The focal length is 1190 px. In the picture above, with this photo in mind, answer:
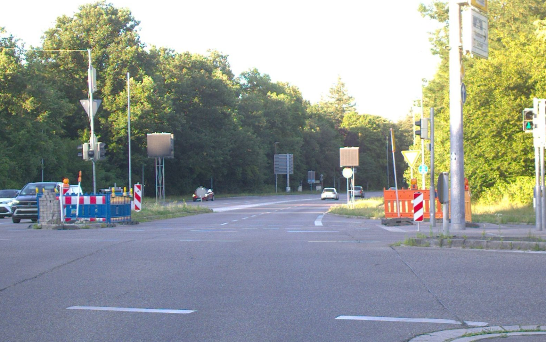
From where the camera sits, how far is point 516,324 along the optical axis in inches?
454

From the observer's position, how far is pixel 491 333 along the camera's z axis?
11108mm

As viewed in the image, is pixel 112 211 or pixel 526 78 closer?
pixel 112 211

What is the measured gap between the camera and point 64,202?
37015 mm

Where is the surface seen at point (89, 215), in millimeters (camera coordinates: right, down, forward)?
(-6424, 1530, 41616)

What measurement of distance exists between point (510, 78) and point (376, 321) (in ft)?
161

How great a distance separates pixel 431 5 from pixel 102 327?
6883 cm

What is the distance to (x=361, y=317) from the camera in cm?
1218

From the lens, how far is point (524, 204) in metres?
52.1

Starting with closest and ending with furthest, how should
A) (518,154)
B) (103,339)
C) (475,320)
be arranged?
(103,339), (475,320), (518,154)

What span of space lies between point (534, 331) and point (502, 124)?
1894 inches

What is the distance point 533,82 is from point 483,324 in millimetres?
50104

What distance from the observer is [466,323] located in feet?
38.1

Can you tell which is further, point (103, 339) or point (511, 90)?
point (511, 90)

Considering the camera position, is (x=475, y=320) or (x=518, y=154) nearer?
(x=475, y=320)

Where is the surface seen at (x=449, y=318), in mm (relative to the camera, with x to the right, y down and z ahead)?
(1767, 1464, 11923)

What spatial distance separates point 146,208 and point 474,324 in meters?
37.7

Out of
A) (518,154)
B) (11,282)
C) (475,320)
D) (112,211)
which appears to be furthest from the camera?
(518,154)

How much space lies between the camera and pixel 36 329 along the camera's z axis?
11.5 m

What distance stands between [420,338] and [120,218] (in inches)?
1115

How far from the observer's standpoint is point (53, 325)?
11.8m

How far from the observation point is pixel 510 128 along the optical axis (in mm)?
61168

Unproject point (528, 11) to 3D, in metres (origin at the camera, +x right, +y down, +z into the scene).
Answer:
(16.05, -9.96, 75.05)
